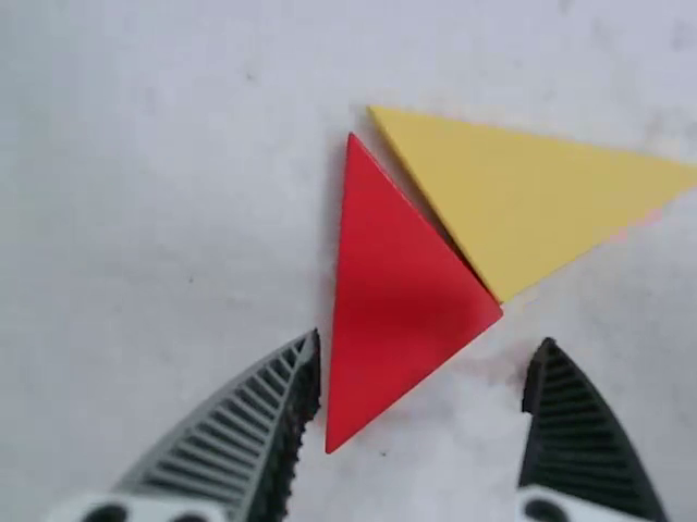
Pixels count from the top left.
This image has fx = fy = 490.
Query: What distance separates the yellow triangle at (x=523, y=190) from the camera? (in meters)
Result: 0.13 m
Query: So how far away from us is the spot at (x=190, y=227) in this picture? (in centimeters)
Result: 15 cm
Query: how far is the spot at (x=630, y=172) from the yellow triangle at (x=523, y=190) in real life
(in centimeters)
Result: 3 cm
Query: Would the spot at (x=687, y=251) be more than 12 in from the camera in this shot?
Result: No
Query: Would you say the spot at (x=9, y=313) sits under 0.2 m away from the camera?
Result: Yes
